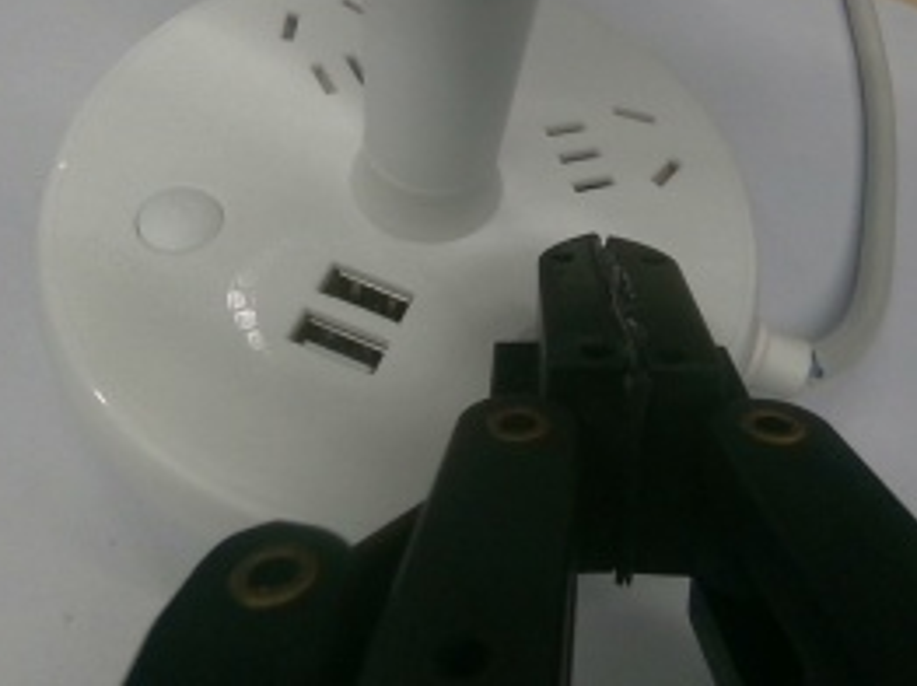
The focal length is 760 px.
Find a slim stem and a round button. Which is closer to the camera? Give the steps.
Slim stem: at (460, 19), depth ≈ 7.8 cm
Round button: at (176, 218), depth ≈ 11.4 cm
Depths: 7.8 < 11.4
Closer: slim stem
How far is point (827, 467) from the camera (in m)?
0.07
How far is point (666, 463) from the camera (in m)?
0.08
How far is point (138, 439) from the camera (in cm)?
9.7
